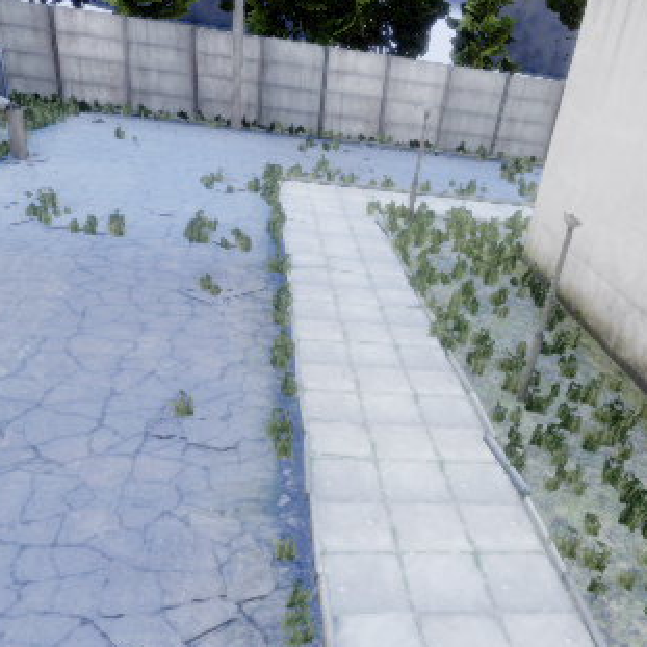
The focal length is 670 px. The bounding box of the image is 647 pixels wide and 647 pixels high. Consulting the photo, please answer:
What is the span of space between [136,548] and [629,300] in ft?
35.7

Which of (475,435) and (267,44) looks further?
(267,44)

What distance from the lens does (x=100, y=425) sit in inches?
391

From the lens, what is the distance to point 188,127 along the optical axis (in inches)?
1250

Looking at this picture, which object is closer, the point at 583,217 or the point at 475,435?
the point at 475,435

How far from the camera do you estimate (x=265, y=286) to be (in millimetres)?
15429

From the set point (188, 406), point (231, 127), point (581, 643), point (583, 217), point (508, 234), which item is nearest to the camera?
point (581, 643)

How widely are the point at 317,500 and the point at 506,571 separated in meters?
2.65

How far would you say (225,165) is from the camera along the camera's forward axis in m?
26.1

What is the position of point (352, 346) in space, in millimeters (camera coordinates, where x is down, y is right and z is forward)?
(526, 612, 13243)

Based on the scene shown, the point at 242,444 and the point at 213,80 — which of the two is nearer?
the point at 242,444

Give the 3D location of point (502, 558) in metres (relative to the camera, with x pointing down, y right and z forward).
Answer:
(3.00, 2.29, 7.96)

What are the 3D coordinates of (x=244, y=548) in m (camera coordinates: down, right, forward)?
(2.73, -0.95, 7.78)

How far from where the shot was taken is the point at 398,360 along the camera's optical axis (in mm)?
12861

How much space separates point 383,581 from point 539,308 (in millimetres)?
10530

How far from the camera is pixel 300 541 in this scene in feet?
26.1

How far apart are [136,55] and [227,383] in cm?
2535

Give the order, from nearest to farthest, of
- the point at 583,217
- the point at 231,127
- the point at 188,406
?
the point at 188,406
the point at 583,217
the point at 231,127

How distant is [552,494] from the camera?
30.6 feet

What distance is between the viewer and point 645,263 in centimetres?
1321

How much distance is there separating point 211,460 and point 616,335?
364 inches

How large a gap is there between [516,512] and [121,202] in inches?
602

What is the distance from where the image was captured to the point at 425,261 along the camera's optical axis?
17.6 metres
